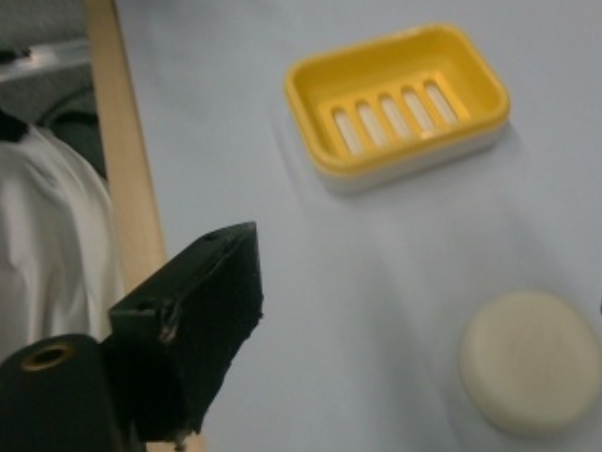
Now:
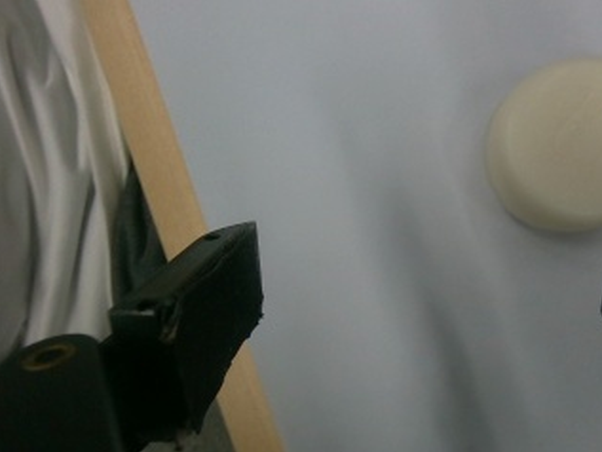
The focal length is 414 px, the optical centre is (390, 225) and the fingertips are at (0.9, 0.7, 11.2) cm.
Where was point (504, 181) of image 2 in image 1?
[477, 390]
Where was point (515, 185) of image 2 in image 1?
[487, 393]
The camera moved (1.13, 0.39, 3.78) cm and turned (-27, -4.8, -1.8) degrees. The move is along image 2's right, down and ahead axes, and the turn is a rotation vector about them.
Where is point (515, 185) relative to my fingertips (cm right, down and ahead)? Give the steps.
In image 1: (487, 393)
Lens distortion: small, but the parallax is too slight for a reliable depth
Depth by eye ≈ 15.3 cm
Right of the camera = (x - centre x) × depth / focal length = (515 - 390) × 15.3 / 414 = 4.6 cm
Down from the camera = (y - centre y) × depth / focal length = (185 - 225) × 15.3 / 414 = -1.5 cm
Offset = (right, down, depth) - fingertips = (4.6, -1.5, 15.3) - (0.9, 0.7, 11.2) = (3.7, -2.2, 4.1) cm
Between the fingers? no
